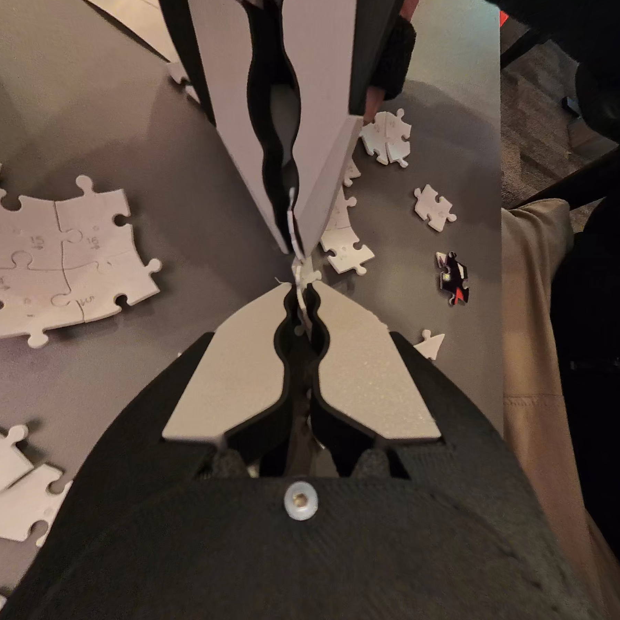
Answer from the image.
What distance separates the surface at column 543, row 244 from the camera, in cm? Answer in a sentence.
The depth of the surface at column 543, row 244 is 28.9 centimeters.
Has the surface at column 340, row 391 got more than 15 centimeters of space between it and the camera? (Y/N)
N
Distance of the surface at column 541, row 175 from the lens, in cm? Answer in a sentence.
The camera sees the surface at column 541, row 175 at a depth of 163.2 centimeters.
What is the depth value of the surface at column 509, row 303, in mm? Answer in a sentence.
The estimated depth of the surface at column 509, row 303 from the camera is 260 millimeters.
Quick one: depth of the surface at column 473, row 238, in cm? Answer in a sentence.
The surface at column 473, row 238 is at a depth of 22.2 centimeters.
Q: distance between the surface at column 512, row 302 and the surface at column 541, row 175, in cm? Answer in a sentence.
The Euclidean distance from the surface at column 512, row 302 to the surface at column 541, row 175 measures 194.0 centimeters.
